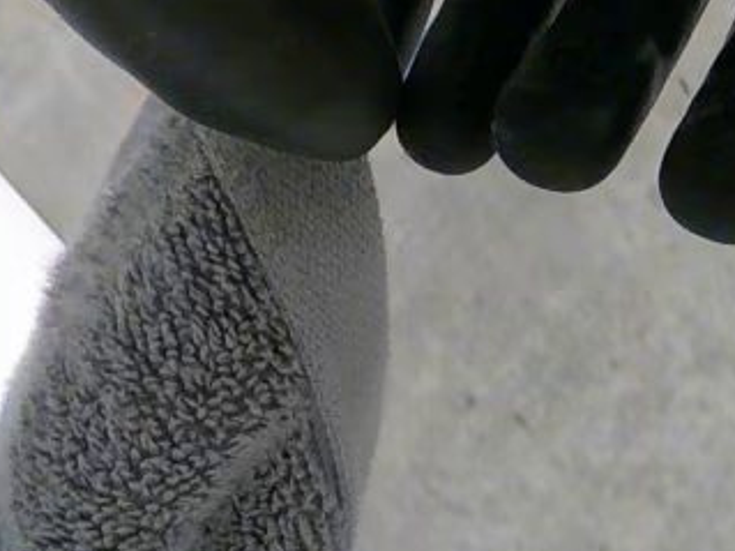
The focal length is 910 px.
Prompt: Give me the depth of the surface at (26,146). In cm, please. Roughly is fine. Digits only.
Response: 89

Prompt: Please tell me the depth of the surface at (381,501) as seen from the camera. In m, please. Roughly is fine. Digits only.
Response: 0.69

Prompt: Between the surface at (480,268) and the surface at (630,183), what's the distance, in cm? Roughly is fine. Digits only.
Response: 13

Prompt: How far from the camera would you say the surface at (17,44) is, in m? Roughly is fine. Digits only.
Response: 0.91

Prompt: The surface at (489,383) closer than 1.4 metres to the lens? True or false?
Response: True.

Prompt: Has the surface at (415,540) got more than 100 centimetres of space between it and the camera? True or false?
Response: False.

